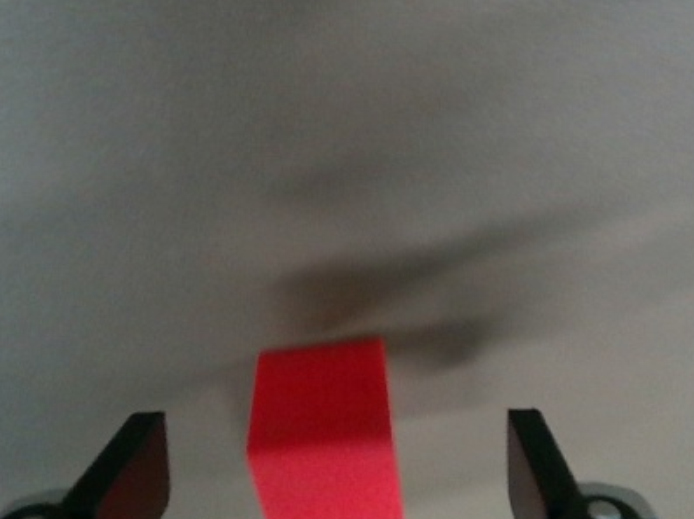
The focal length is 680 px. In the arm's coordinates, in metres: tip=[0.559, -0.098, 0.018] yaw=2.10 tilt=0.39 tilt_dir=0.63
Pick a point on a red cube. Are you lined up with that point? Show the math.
Red cube: pixel (320, 455)
Going straight down, the gripper lands at: (337, 428)
Gap right in the picture ~ -0.004 m
Gap up in the picture ~ -0.001 m
Picture right, in the arm's axes = (cos(yaw), sin(yaw)) = (cos(2.10), sin(2.10)) = (-0.505, 0.863)
Picture up, in the arm's axes = (-sin(yaw), cos(yaw)) = (-0.863, -0.505)
Move = gap right * picture right + gap up * picture up = -0.004 * (-0.505, 0.863) + (-0.001) * (-0.863, -0.505) = (0.003, -0.003) m
Goal = tip + move = (0.559, -0.098) + (0.003, -0.003) = (0.562, -0.101) m
Length of the move = sqrt(0.003**2 + (-0.003)**2) = 0.004 m
Lined up (within 0.02 m)? 0.004 < 0.02, so yes
